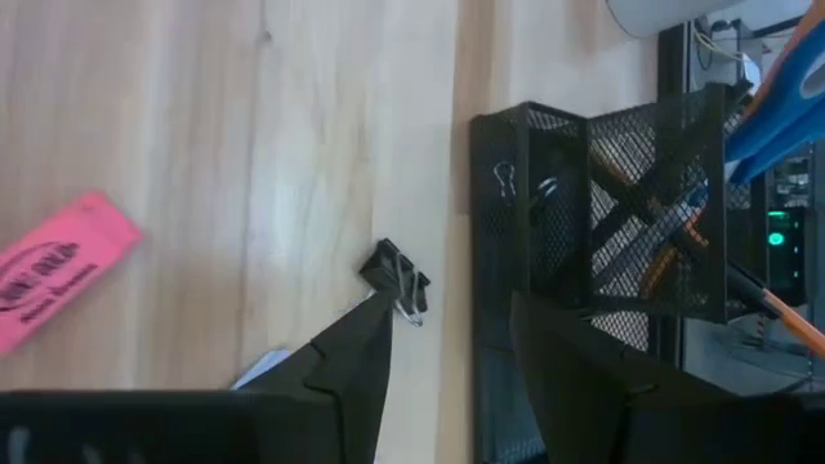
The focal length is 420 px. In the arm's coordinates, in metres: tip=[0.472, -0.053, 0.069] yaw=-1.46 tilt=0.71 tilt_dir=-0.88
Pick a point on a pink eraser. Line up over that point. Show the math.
Pink eraser: at (58, 273)
Going straight down, the gripper lands at: (324, 277)
Offset right in the image ≈ -0.086 m
Offset up in the image ≈ 0.006 m
Image right, in the arm's axes = (cos(yaw), sin(yaw)) = (cos(-1.46), sin(-1.46)) = (0.111, -0.994)
Image up, in the arm's axes = (-sin(yaw), cos(yaw)) = (0.994, 0.111)
Move = offset right × image right + offset up × image up = -0.086 × (0.111, -0.994) + 0.006 × (0.994, 0.111) = (-0.004, 0.086) m
Goal = tip + move = (0.472, -0.053) + (-0.004, 0.086) = (0.468, 0.033) m
Length of the move = √((-0.004)² + 0.086²) = 0.086 m
Lined up before moving (within 0.02 m)? 0.086 ≥ 0.02, so no
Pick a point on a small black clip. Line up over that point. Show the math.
Small black clip: at (396, 279)
Going straight down, the gripper lands at: (324, 277)
Offset right in the image ≈ 0.027 m
Offset up in the image ≈ -0.001 m
Image right, in the arm's axes = (cos(yaw), sin(yaw)) = (cos(-1.46), sin(-1.46)) = (0.111, -0.994)
Image up, in the arm's axes = (-sin(yaw), cos(yaw)) = (0.994, 0.111)
Move = offset right × image right + offset up × image up = 0.027 × (0.111, -0.994) + (-0.001) × (0.994, 0.111) = (0.002, -0.027) m
Goal = tip + move = (0.472, -0.053) + (0.002, -0.027) = (0.474, -0.080) m
Length of the move = √(0.002² + (-0.027)²) = 0.027 m
Lined up before moving (within 0.02 m)? 0.027 ≥ 0.02, so no
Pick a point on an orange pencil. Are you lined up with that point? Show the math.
Orange pencil: at (670, 248)
Going straight down, the gripper lands at: (324, 277)
Offset right in the image ≈ 0.147 m
Offset up in the image ≈ 0.013 m
Image right, in the arm's axes = (cos(yaw), sin(yaw)) = (cos(-1.46), sin(-1.46)) = (0.111, -0.994)
Image up, in the arm's axes = (-sin(yaw), cos(yaw)) = (0.994, 0.111)
Move = offset right × image right + offset up × image up = 0.147 × (0.111, -0.994) + 0.013 × (0.994, 0.111) = (0.029, -0.145) m
Goal = tip + move = (0.472, -0.053) + (0.029, -0.145) = (0.501, -0.198) m
Length of the move = √(0.029² + (-0.145)²) = 0.148 m
Lined up (within 0.02 m)? 0.148 ≥ 0.02, so no
